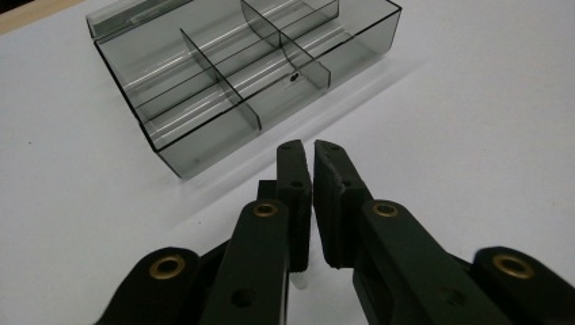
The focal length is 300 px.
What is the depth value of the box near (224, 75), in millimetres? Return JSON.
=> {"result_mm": 233}
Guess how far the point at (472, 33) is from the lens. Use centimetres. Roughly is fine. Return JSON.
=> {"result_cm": 24}
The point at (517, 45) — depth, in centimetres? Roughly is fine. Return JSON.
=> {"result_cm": 23}
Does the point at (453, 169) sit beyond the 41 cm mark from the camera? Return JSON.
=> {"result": false}
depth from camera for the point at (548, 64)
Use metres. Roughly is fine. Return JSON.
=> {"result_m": 0.22}
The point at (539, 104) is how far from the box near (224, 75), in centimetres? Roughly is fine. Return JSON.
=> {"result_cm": 23}
